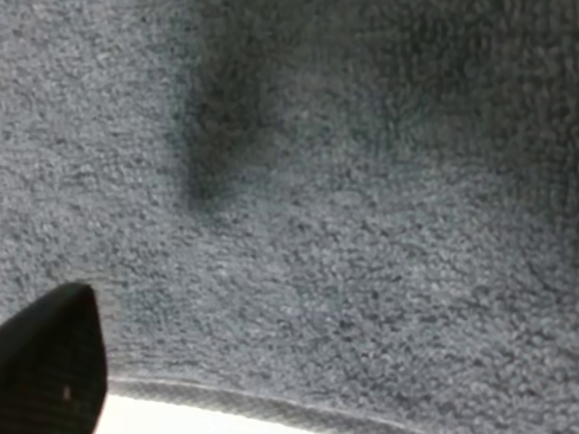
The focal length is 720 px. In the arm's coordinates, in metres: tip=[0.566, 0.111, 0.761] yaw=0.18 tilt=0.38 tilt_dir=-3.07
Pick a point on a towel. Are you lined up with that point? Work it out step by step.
Towel: pixel (329, 163)
Spot straight below the gripper: (402, 289)
Error right in the image ≈ -0.015 m
Error up in the image ≈ 0.022 m
Image right, in the arm's axes = (cos(yaw), sin(yaw)) = (cos(0.18), sin(0.18)) = (0.984, 0.179)
Image up, in the arm's axes = (-sin(yaw), cos(yaw)) = (-0.179, 0.984)
Move = error right * image right + error up * image up = -0.015 * (0.984, 0.179) + 0.022 * (-0.179, 0.984) = (-0.019, 0.019) m
Target = tip + move = (0.566, 0.111) + (-0.019, 0.019) = (0.547, 0.130) m
Length of the move = sqrt((-0.019)^2 + 0.019^2) = 0.027 m
Lined up (within 0.02 m)? 0.027 >= 0.02, so no
